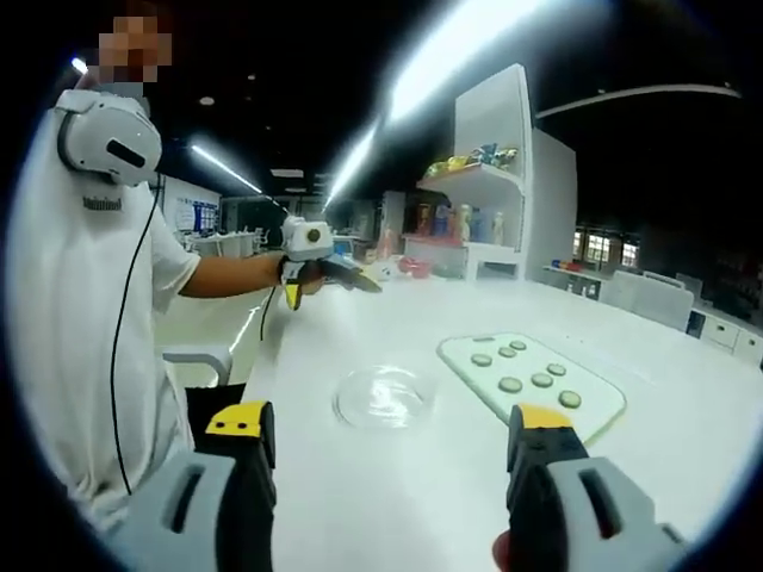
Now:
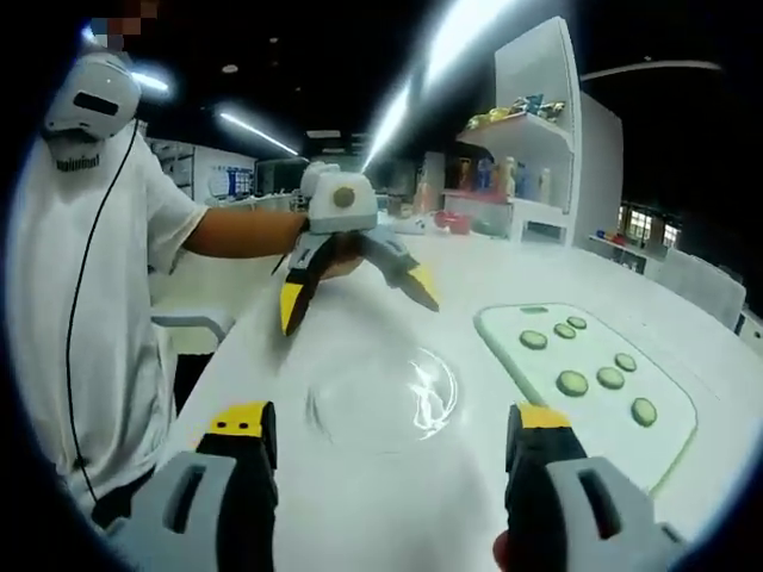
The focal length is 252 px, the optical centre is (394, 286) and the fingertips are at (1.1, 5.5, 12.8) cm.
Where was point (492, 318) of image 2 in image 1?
[450, 347]
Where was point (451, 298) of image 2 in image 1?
[413, 334]
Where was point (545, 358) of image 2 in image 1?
[490, 371]
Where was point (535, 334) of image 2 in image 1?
[483, 356]
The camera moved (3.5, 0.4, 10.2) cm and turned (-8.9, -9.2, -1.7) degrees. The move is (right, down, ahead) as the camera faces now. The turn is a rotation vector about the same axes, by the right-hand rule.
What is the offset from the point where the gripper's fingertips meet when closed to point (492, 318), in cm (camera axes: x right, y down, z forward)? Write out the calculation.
In image 1: (450, 347)
Lens distortion: small
With the camera's turn undone = (450, 347) rotated by (8.9, 9.2, 1.7) degrees = (491, 311)
Disparity in y = 311 - 318 = -7 px, too small to triangulate
Depth by eye ≈ 28.2 cm
Right of the camera ≈ 11.6 cm
Down from the camera ≈ 3.8 cm
From the fingertips = (right, down, depth) - fingertips = (11.6, 3.8, 28.2) - (1.1, 5.5, 12.8) = (10.5, -1.7, 15.4) cm
If I closed now, would that point be between the fingertips? no
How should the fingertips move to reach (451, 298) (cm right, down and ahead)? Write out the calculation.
In image 1: (413, 334)
Lens distortion: small
With the camera's turn undone = (413, 334) rotated by (8.9, 9.2, 1.7) degrees = (453, 296)
Disparity in x = 453 - 451 = 2 px, too small to triangulate
Depth by eye ≈ 34.4 cm
Right of the camera = (x - centre x) * depth / focal length = (451 - 394) * 34.4 / 252 = 7.8 cm
Down from the camera = (y - centre y) * depth / focal length = (298 - 286) * 34.4 / 252 = 1.6 cm
From the fingertips = (right, down, depth) - fingertips = (7.8, 1.6, 34.4) - (1.1, 5.5, 12.8) = (6.7, -3.9, 21.6) cm
If I closed now, would that point be between the fingertips? no
